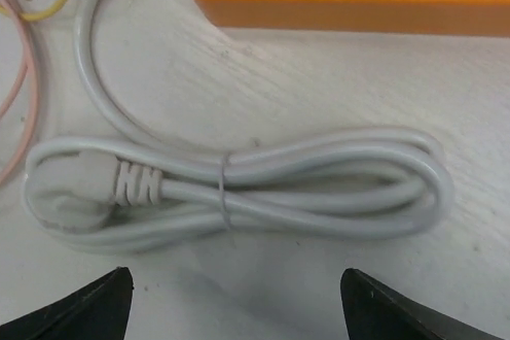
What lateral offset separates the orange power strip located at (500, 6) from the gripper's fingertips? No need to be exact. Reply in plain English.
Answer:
83 mm to the right or so.
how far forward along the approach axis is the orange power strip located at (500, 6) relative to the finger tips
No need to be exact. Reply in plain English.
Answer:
I'd say 51 mm.
